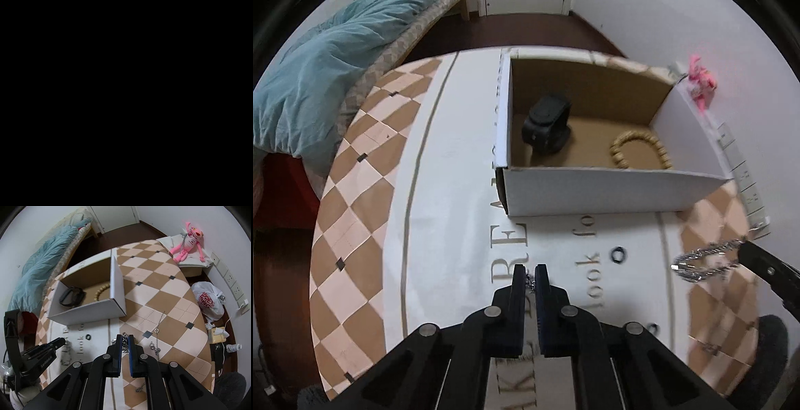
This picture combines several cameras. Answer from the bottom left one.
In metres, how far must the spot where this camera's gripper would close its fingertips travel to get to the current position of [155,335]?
0.066

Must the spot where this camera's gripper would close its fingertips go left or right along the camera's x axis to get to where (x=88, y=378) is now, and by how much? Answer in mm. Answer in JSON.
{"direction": "left", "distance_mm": 25}

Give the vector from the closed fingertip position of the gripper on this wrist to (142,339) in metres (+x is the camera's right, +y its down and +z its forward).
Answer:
(0.032, 0.013, 0.042)

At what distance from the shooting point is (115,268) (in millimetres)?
175

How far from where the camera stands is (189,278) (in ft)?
2.055

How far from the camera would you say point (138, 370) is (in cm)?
6.7

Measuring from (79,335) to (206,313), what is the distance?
0.693m

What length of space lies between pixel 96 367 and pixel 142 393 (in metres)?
0.135

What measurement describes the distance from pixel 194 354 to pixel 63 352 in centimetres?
30.5

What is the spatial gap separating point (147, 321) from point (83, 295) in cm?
19.0

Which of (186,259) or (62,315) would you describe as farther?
(186,259)

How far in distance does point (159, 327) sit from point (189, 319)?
0.203 ft

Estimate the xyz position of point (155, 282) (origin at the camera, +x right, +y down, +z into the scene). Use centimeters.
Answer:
(7.1, -7.0, 21.0)

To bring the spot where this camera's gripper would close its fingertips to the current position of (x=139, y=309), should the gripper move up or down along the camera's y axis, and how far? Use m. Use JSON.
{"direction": "up", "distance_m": 0.043}

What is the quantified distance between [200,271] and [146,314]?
715 millimetres

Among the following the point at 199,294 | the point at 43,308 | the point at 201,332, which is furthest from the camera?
the point at 199,294

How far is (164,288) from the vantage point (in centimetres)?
19.8

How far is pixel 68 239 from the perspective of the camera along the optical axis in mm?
646

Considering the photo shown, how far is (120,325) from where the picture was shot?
0.641 ft

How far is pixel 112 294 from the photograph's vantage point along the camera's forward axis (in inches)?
5.48

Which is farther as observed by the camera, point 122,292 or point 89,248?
point 89,248

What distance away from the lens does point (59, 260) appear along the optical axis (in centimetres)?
54.9

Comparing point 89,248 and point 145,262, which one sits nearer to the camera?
point 145,262

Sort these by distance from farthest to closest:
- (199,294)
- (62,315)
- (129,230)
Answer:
(129,230) → (199,294) → (62,315)

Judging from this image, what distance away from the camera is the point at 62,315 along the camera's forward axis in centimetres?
17.0

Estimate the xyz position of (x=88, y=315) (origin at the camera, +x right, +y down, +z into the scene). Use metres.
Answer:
(-0.071, 0.005, 0.182)

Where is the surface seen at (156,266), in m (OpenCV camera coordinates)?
(0.086, -0.125, 0.230)
